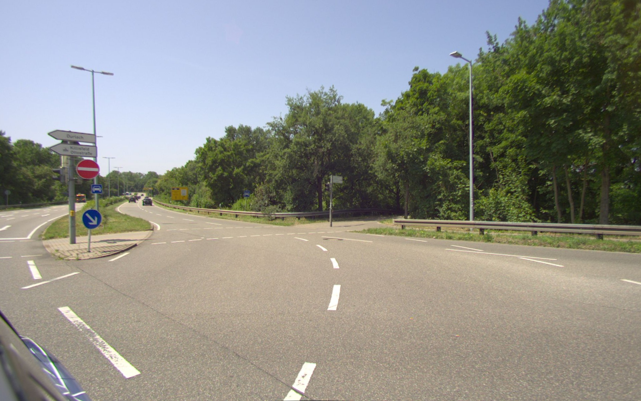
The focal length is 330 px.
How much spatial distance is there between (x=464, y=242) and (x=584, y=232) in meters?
3.94

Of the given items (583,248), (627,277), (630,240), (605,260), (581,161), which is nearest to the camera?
(627,277)

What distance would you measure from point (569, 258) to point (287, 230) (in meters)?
14.5

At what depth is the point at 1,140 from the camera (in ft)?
199

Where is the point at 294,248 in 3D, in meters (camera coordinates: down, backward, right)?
(1.60, -11.18, -0.71)

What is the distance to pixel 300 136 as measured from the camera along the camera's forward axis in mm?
28171

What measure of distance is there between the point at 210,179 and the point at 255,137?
99.5 feet

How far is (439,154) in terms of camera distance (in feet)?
76.4

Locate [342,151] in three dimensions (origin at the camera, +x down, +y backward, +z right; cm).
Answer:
(-419, -2994, 237)

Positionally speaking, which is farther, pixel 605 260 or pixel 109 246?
pixel 109 246

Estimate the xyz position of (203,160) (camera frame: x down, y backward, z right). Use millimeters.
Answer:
(-4515, -40280, -13581)

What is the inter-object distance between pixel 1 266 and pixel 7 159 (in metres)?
74.3

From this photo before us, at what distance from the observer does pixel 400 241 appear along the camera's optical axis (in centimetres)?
1404

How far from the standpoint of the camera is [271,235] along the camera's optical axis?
16.7m

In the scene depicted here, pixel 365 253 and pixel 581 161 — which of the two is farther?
pixel 581 161

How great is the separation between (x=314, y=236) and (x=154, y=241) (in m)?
7.17

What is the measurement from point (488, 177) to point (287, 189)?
52.5 ft

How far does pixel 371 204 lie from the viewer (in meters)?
34.8

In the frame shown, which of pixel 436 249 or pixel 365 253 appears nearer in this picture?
pixel 365 253

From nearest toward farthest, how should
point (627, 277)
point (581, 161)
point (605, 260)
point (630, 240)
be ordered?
point (627, 277) < point (605, 260) < point (630, 240) < point (581, 161)

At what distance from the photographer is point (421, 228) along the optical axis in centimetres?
1955

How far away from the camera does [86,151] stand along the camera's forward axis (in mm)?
12943

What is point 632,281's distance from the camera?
20.3ft
